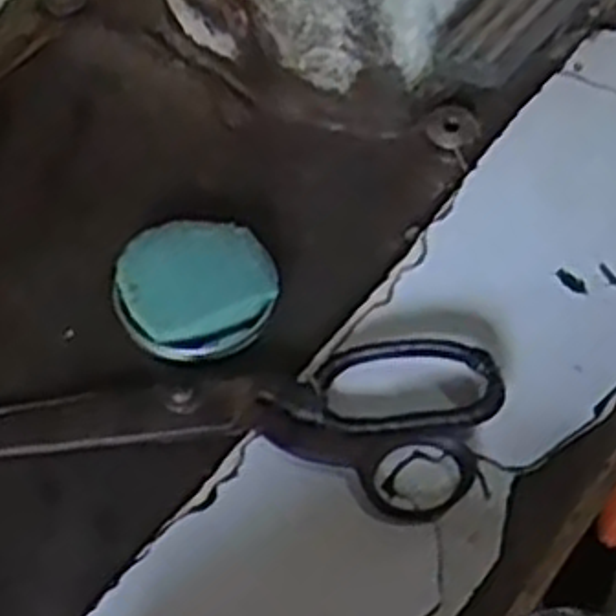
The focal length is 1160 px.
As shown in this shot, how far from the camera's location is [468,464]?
36.8 cm

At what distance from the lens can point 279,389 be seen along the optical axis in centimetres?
38.5

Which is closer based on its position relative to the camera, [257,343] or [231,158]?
[257,343]

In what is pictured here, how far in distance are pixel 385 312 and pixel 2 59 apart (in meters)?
0.197

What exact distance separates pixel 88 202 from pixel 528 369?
0.174 metres

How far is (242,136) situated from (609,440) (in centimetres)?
18.5

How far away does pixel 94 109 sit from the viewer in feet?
1.539

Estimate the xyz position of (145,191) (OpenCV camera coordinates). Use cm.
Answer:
(-5.9, -4.2, 44.5)

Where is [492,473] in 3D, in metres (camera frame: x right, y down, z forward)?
(0.060, 0.054, 0.371)

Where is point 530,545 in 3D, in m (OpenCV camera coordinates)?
(0.073, 0.077, 0.367)

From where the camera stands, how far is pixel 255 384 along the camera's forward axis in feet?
1.263

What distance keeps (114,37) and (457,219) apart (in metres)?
0.167

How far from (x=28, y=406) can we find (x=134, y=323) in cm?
4.4

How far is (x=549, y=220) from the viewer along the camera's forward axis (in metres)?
0.427

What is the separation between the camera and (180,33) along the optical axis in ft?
1.614

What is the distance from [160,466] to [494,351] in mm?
119

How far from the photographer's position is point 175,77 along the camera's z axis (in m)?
0.481

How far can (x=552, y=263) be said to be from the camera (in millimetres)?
417

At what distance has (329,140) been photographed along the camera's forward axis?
46.4 cm

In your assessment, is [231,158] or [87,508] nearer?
[87,508]
